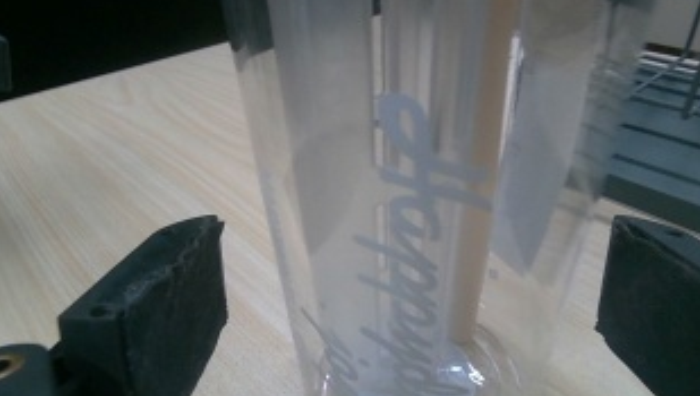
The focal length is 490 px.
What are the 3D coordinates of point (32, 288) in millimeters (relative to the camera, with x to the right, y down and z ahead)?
(-134, 38, 209)

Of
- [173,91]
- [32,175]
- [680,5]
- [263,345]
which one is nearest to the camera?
[263,345]

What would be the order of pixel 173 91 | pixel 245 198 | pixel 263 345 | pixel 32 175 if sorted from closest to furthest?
pixel 263 345
pixel 245 198
pixel 32 175
pixel 173 91

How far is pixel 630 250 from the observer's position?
3.45 inches

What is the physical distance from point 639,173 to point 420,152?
0.197 m

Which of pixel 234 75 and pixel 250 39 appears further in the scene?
pixel 234 75

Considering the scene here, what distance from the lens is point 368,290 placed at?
93 mm

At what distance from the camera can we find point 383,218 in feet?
0.271

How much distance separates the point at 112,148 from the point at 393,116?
0.942 ft

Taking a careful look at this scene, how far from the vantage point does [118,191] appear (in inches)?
10.62

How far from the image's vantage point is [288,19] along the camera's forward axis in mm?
70

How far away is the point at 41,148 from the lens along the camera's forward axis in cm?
31.8

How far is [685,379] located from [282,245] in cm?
7.7

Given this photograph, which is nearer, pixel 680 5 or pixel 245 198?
pixel 245 198

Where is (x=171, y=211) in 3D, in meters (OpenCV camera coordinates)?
(-0.090, 0.007, 0.251)

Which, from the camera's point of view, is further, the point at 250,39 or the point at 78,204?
the point at 78,204

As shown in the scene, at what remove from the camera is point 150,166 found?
29.2cm

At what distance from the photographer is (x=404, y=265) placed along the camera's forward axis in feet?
0.287

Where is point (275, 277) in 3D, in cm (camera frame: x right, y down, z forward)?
(-3.1, 3.3, 20.6)

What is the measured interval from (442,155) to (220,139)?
0.854 ft

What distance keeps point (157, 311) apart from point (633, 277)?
0.080m

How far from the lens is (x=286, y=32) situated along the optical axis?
0.072 m
